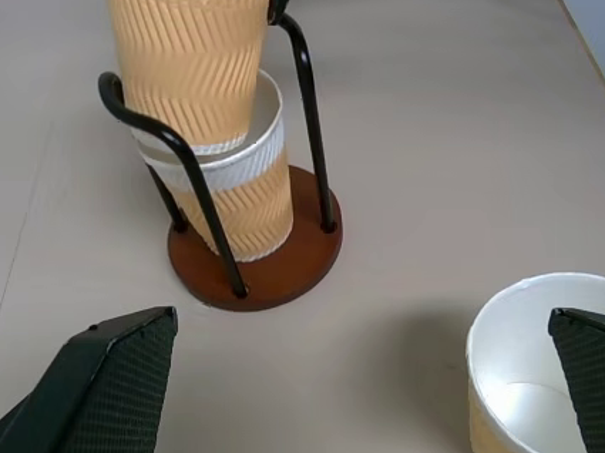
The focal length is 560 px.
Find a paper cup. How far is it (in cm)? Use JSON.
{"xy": [190, 2], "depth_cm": 19.8}
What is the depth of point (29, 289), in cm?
35.2
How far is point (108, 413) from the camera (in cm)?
7.3
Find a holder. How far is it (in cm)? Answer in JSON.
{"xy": [271, 281], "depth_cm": 31.9}
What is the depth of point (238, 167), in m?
0.257
